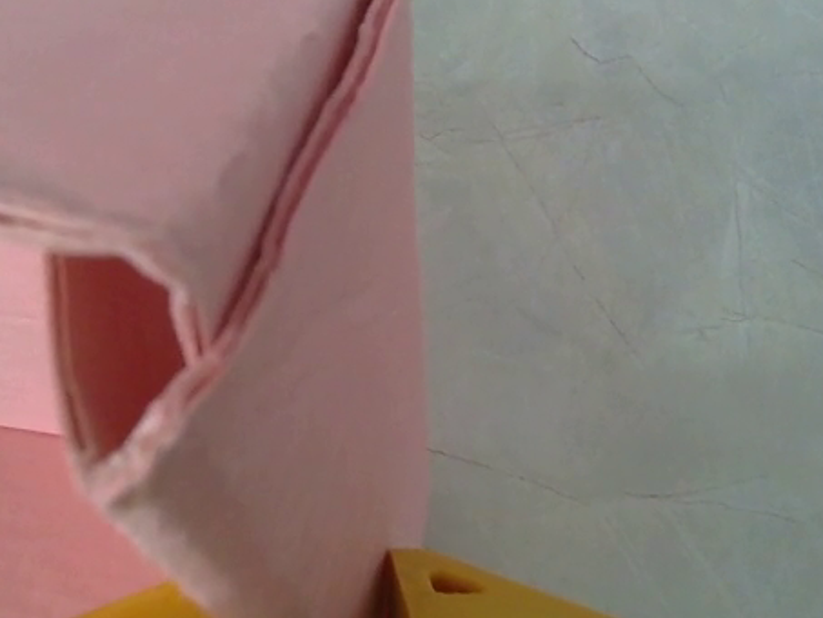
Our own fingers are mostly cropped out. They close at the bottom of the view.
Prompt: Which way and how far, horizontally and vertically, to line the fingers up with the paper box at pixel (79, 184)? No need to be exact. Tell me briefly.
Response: Roughly 1 in to the left and 2 in up.

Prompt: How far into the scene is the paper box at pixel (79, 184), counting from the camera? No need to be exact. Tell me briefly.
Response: Approximately 2 in.

